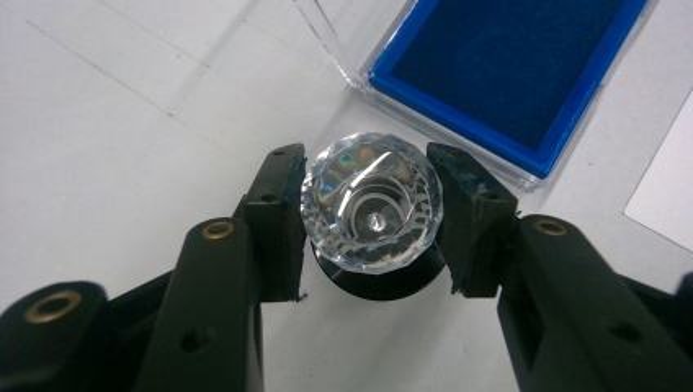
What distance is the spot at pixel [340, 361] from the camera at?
0.141 m

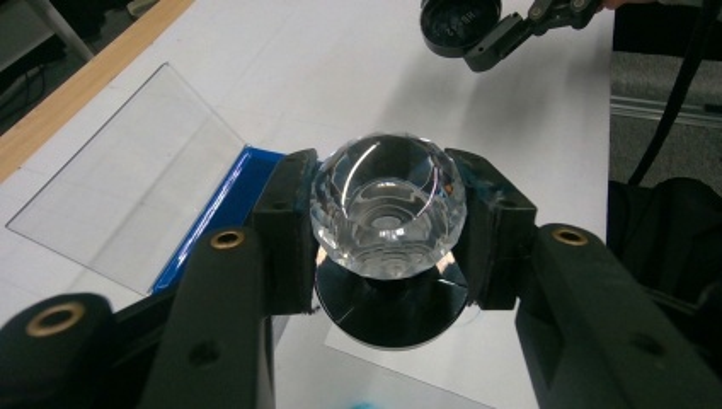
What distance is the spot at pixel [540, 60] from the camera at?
0.345 m

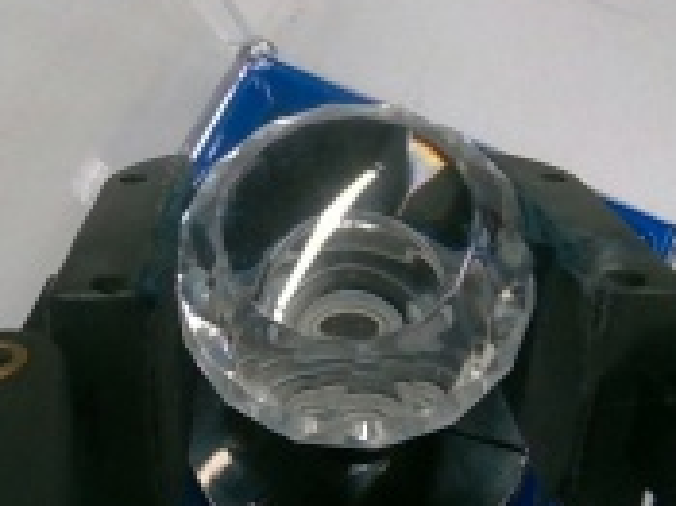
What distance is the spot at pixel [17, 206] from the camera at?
0.164 m

